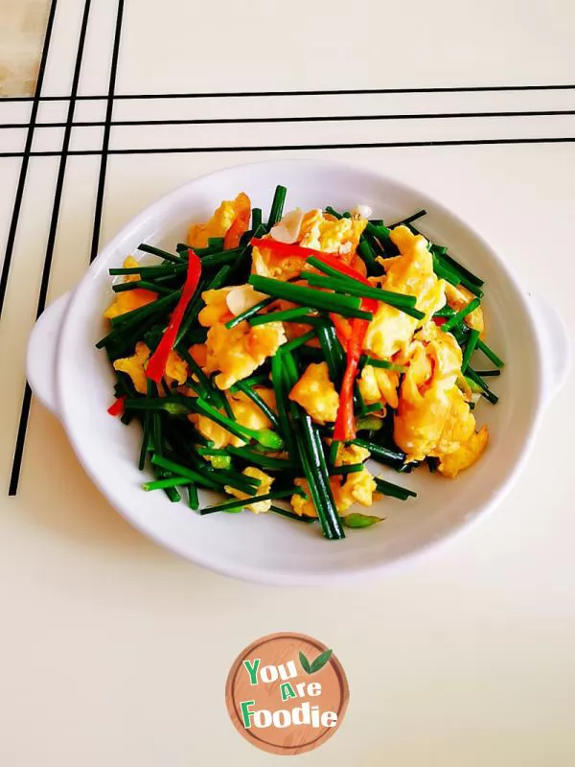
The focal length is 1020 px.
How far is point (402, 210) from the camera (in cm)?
51.0
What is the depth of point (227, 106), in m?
0.616
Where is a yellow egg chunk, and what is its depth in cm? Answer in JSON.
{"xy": [432, 399], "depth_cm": 44.8}
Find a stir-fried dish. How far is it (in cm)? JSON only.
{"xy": [298, 361], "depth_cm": 45.1}
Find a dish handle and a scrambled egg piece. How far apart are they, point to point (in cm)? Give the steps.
Dish handle: at (46, 353), depth ≈ 46.6 cm
Scrambled egg piece: at (407, 284), depth ≈ 45.3 cm
Gap in the image plane ≈ 16.7 cm
Depth gap = 46.6 − 45.3 = 1.3 cm
Total distance = √(gap in the image plane² + depth gap²) = √(16.7² + 1.3²) = 16.8 cm
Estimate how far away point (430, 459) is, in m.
0.472
